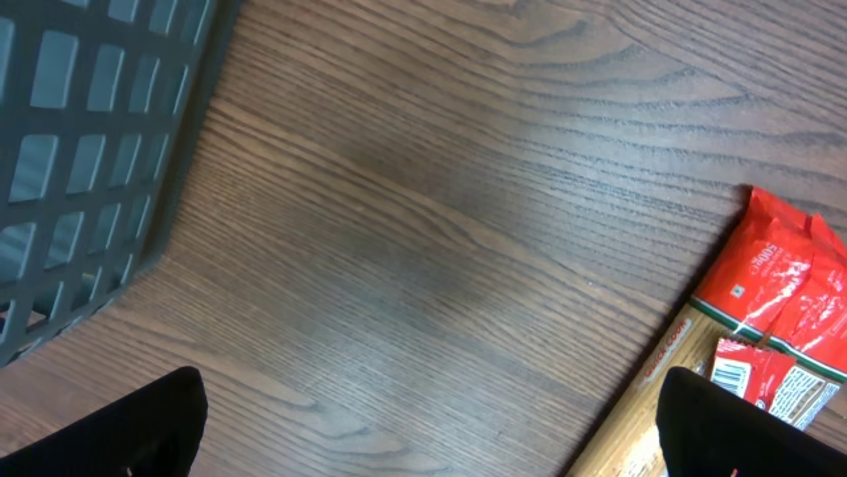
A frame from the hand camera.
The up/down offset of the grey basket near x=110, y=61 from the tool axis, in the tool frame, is 2.4 inches up.
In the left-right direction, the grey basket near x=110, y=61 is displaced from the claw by 4.8 inches left.
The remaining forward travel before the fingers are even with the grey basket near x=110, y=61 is 4.3 inches.
